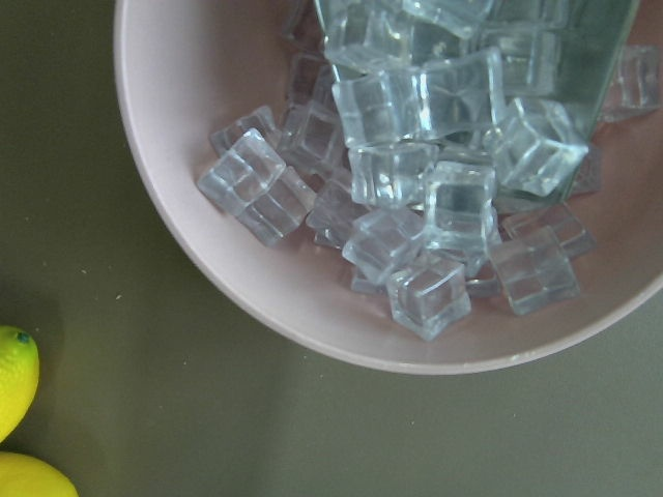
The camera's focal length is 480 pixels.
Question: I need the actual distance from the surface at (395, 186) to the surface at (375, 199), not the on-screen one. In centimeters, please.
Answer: 0.9 cm

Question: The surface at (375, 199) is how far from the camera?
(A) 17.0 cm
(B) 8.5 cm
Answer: (A)

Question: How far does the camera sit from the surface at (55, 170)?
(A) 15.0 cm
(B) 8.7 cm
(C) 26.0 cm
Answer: (C)

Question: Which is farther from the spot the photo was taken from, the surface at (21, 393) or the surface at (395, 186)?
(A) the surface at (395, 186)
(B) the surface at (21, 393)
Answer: (B)

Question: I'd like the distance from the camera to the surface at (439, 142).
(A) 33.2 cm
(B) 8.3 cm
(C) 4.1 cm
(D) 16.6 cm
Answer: (D)

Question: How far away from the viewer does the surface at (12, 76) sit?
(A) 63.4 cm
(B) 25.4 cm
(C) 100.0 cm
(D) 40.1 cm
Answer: (B)

